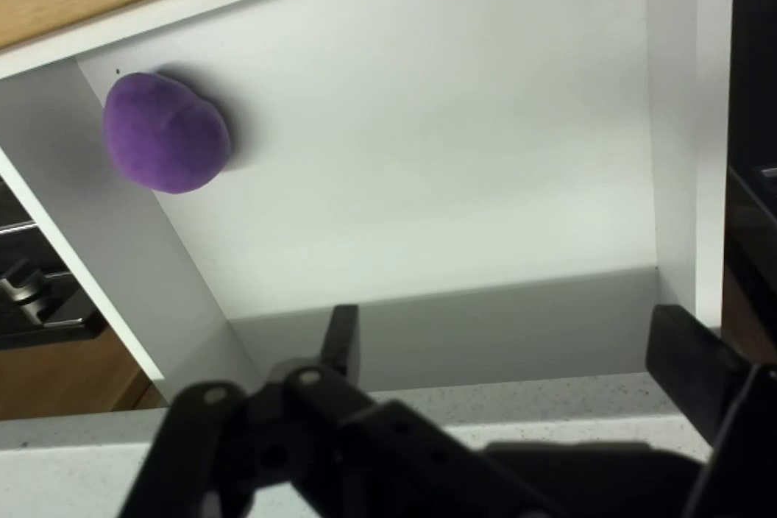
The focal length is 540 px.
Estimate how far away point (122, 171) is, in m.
0.339
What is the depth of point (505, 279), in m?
0.422
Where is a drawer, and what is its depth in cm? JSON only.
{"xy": [469, 184], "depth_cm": 38.0}
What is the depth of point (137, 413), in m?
0.368
